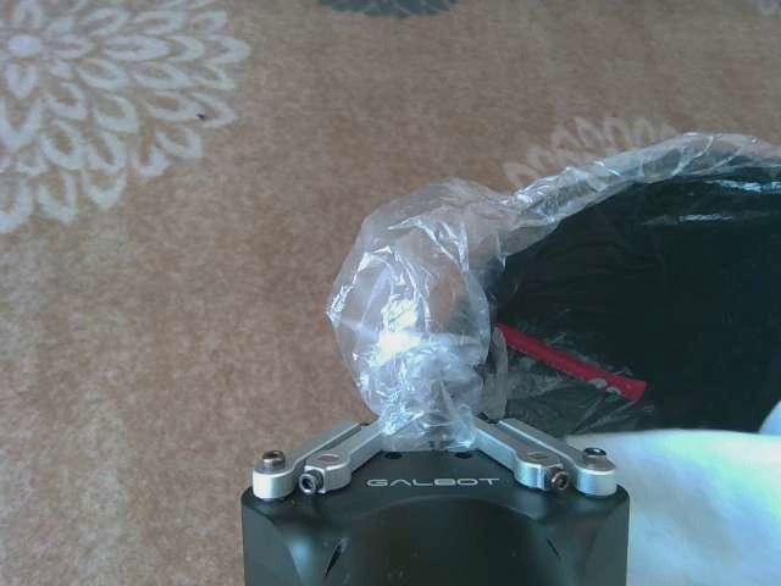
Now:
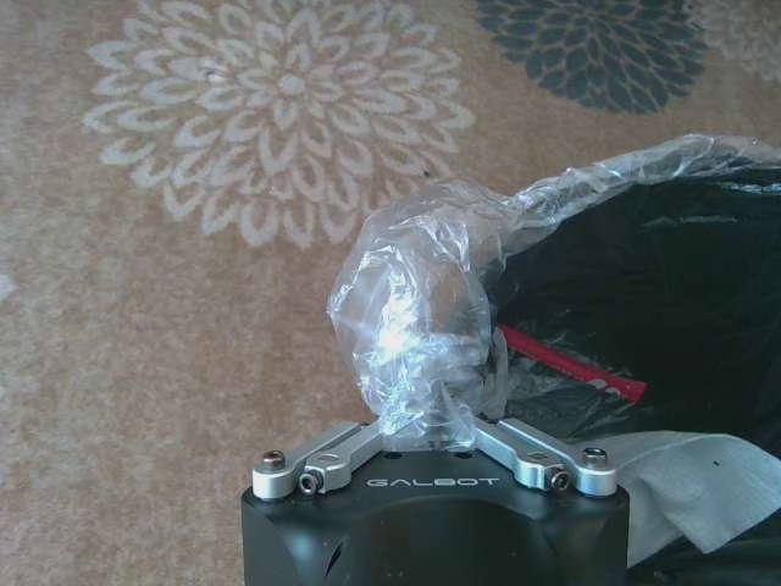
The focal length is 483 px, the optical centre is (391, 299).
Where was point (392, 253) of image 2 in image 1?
moved
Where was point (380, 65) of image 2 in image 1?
[131, 8]
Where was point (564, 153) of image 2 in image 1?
[354, 68]
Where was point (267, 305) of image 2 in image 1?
[33, 292]
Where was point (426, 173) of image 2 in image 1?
[201, 116]
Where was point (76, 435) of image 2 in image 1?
out of view
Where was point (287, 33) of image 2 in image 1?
out of view
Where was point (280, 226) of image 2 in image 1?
[35, 204]
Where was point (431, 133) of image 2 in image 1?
[202, 73]
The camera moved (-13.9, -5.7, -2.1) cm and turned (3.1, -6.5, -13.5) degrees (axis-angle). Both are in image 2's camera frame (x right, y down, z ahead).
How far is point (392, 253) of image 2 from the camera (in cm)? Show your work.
In image 1: it moved, so can't triangulate
Depth ≈ 15.0 cm
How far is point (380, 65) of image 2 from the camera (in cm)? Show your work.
In image 1: (131, 8)
Lens distortion: small
Without the rotation = (131, 8) rotated by (-3.1, 6.5, 13.5) degrees = (269, 12)
Disparity in x = 269 − 380 = -111 px
Pixels from centre = 269 − 391 = -122 px
Depth = (focal length × move right − pixels from centre × move ahead) / disparity = (483 × (-13.9) − (-122) × (-2.1)) / (-111) = (-6713.7 − 256.2) / (-111) = -6969.9 / (-111) = 62.8 cm
